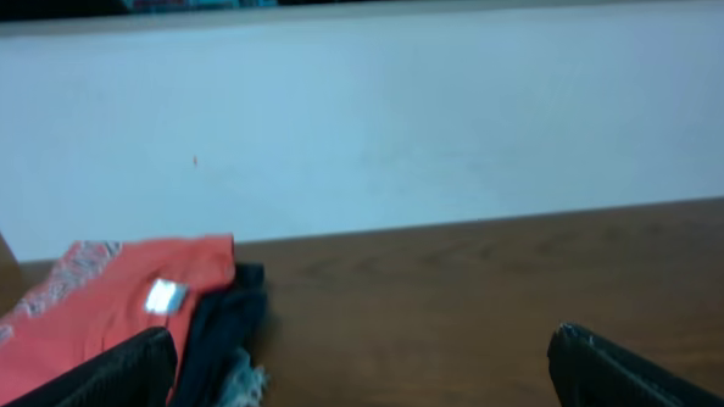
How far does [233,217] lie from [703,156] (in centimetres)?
87.4

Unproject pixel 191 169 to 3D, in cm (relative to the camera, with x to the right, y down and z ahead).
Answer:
(-27.8, -5.5, 64.8)

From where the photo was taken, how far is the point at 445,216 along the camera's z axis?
739 millimetres

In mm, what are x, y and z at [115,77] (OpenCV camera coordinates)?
(-357, -182, 570)

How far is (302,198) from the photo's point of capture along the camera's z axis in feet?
2.271

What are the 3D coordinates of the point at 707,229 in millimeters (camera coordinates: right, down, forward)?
(616, 47, 695)

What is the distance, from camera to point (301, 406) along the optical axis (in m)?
0.444

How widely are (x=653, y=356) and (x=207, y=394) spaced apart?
0.517 meters

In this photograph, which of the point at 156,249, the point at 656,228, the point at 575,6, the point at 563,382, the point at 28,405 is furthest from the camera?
the point at 656,228

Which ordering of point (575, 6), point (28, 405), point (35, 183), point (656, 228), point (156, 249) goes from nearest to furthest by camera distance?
point (28, 405)
point (156, 249)
point (575, 6)
point (35, 183)
point (656, 228)

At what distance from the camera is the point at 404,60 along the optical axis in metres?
0.596

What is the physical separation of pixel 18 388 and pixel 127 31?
452 mm

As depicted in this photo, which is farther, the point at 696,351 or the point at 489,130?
the point at 489,130

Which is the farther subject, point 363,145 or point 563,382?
point 363,145

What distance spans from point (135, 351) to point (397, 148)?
23.85 inches

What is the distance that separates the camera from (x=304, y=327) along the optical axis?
54.6 centimetres

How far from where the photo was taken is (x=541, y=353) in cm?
48.9

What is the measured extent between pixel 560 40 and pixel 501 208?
29.8 cm

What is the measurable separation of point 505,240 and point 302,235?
362 millimetres

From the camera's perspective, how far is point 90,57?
0.555 metres

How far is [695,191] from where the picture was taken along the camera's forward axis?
768 millimetres

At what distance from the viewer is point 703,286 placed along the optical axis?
22.64 inches

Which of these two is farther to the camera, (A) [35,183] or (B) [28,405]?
(A) [35,183]
